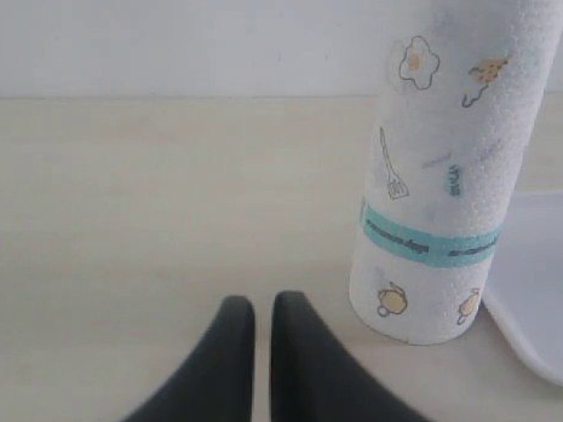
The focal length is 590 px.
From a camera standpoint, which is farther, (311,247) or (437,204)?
(311,247)

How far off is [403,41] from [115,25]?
0.42 m

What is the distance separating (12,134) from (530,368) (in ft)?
1.62

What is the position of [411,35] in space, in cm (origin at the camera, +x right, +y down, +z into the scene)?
(6.1, -8.4, 28.6)

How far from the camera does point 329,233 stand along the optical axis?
0.46 meters

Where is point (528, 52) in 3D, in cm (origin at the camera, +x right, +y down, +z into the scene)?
(11.1, -7.1, 27.3)

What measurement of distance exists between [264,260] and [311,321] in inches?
12.85

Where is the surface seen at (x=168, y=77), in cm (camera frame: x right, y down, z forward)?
(-12.5, -14.7, 65.5)

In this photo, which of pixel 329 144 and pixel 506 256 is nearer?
pixel 506 256

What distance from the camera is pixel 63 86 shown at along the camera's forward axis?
647mm

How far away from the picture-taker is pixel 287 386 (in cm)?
9.4

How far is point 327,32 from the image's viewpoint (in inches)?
25.47

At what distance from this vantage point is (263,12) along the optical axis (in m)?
0.63

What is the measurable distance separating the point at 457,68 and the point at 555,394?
0.630 feet

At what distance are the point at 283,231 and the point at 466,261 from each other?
0.521 feet

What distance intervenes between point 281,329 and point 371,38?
23.66 inches

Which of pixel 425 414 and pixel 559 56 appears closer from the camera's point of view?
pixel 425 414

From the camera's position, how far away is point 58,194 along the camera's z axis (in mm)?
492

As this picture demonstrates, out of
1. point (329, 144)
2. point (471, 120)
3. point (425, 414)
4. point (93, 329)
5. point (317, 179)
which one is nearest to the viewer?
point (471, 120)

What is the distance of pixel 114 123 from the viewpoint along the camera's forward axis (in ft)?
2.00

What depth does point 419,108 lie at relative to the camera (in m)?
0.30

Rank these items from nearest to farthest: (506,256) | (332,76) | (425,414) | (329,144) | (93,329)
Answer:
(425,414)
(93,329)
(506,256)
(329,144)
(332,76)

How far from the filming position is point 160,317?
37.6 cm
